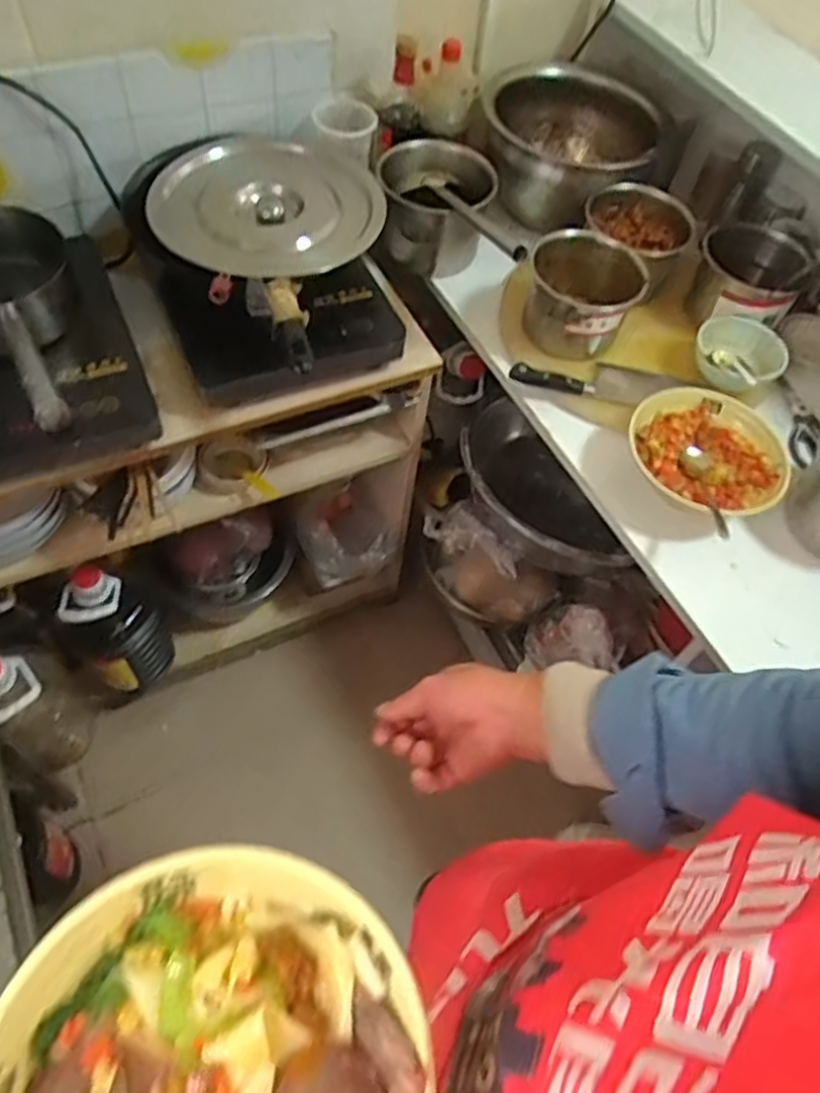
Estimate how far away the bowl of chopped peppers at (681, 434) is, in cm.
89.5
